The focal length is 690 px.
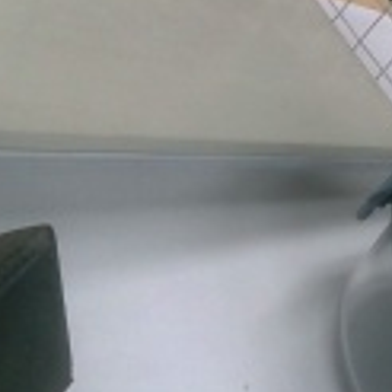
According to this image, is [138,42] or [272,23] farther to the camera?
[272,23]

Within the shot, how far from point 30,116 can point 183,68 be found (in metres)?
0.086

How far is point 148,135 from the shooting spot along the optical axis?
256 millimetres

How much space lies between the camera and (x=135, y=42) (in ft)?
0.960

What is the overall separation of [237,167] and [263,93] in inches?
1.80

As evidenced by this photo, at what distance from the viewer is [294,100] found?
33.5cm

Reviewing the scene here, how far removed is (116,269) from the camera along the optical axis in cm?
22.5

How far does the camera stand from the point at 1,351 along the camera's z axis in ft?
0.247

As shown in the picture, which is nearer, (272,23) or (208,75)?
(208,75)

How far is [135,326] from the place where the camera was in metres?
0.214

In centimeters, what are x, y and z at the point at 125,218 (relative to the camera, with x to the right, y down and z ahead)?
(-2.2, 0.8, 24.1)

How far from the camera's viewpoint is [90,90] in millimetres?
257

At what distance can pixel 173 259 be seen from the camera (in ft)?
0.789

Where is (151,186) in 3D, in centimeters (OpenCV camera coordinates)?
(-1.5, -0.3, 25.7)

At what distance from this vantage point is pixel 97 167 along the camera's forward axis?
9.80 inches

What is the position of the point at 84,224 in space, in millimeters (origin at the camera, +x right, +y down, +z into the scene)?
(-34, 9, 229)

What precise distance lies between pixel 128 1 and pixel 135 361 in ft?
0.551

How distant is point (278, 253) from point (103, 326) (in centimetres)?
9.0

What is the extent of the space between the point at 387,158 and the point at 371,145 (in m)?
0.020

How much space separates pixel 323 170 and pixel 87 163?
0.130 m
